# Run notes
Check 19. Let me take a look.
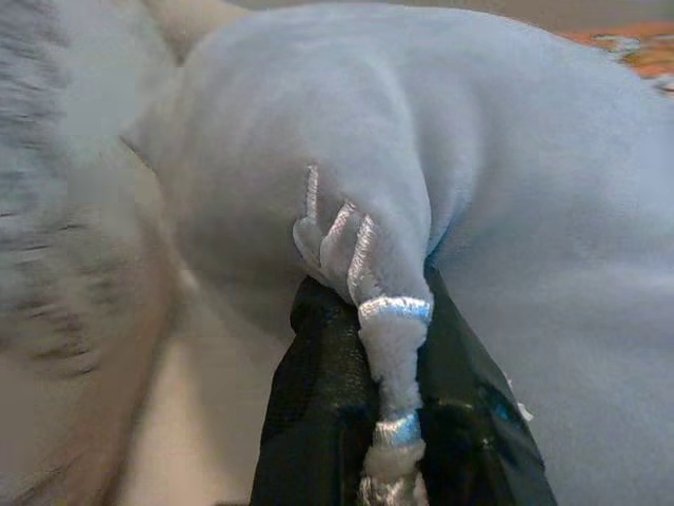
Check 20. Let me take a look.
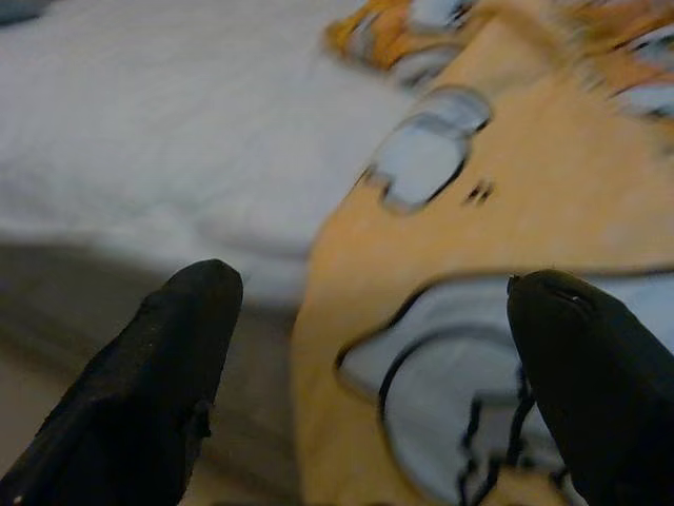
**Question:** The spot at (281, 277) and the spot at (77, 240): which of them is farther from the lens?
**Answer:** The spot at (77, 240).

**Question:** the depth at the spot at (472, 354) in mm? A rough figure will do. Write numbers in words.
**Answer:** Two hundred fifty-six millimetres.

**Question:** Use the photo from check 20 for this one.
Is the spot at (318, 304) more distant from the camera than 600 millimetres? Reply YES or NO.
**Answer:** NO.

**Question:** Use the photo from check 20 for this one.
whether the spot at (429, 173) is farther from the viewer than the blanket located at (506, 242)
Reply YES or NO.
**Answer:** YES.

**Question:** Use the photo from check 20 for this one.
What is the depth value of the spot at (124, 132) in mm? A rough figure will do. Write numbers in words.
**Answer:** Four hundred ninety-seven millimetres.

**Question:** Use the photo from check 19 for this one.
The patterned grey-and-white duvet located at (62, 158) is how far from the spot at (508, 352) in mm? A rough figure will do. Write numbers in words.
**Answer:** Three hundred thirty-six millimetres.

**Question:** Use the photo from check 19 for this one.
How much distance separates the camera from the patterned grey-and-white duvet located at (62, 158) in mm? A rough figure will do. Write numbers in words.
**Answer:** Three hundred thirteen millimetres.

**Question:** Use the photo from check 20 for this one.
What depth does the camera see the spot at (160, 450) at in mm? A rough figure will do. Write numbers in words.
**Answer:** Sixty-four millimetres.

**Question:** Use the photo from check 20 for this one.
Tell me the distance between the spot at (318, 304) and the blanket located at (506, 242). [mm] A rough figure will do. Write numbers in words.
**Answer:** One hundred twenty-eight millimetres.

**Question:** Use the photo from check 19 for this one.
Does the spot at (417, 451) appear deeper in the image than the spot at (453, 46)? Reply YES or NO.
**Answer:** NO.

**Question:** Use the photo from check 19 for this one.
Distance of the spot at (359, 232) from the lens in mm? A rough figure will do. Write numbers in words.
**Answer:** Sixty-six millimetres.

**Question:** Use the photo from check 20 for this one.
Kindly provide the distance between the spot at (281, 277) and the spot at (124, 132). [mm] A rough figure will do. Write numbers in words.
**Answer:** Three hundred six millimetres.

